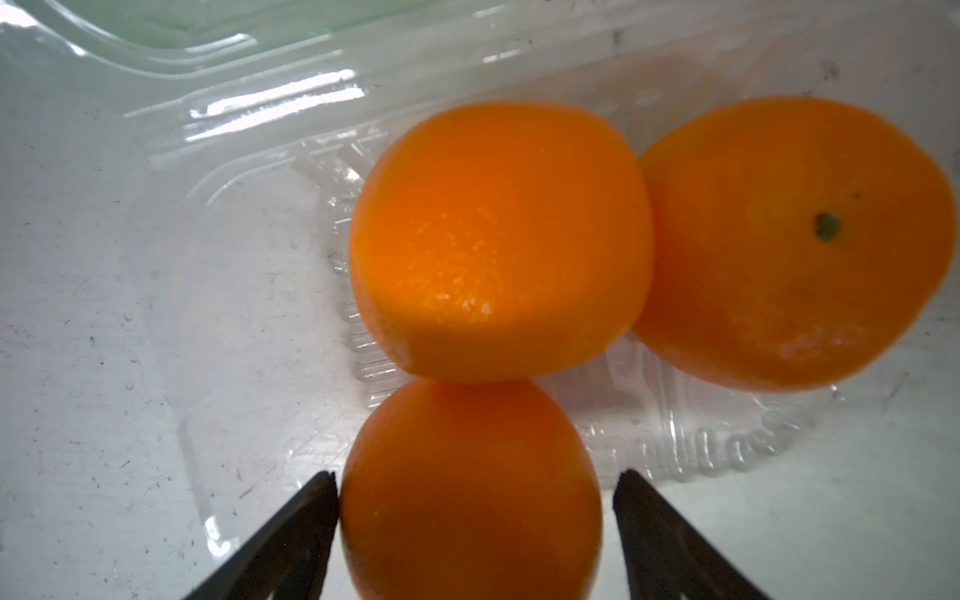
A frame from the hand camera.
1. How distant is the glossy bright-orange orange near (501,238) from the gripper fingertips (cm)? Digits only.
6.8
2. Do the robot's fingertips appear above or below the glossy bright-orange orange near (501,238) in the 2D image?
below
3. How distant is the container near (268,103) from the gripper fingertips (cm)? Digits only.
15.4
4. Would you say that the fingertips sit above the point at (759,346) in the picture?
no
